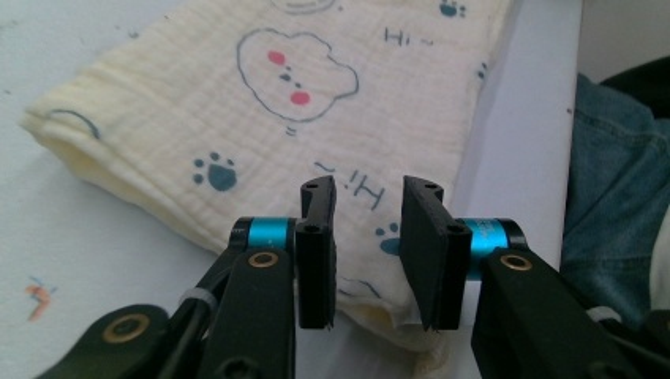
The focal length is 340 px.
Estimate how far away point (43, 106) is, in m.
0.11
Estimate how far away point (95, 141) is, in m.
0.11
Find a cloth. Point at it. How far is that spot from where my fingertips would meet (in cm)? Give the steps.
Where the fingertips would meet: at (364, 212), depth ≈ 11.4 cm
Cloth: at (261, 119), depth ≈ 13.7 cm
Forward = object depth - fingertip depth = 13.7 - 11.4 = 2.3 cm
Right of the fingertips ≈ -3.9 cm
Down from the fingertips ≈ -3.6 cm
Straight-line distance = √(forward² + right² + down²) = √(2.3² + (-3.9)² + (-3.6)²) = 5.8 cm
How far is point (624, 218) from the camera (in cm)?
24.3
